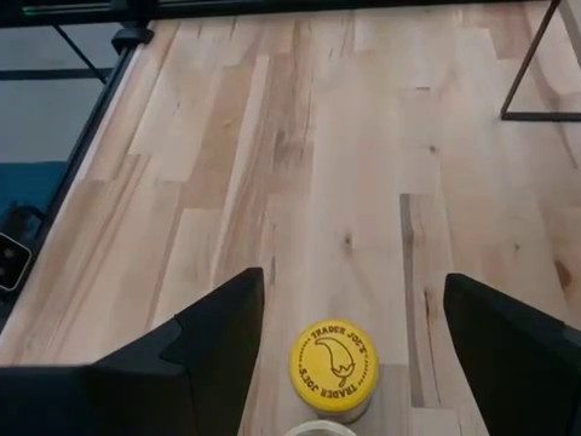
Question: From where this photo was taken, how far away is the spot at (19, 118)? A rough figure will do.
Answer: It's about 176cm away.

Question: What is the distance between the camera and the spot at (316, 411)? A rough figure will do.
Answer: Somewhere near 20cm.

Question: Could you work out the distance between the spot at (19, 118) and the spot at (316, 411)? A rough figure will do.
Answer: My estimate is 202cm.

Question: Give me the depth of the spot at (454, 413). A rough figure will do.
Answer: That's 28cm.

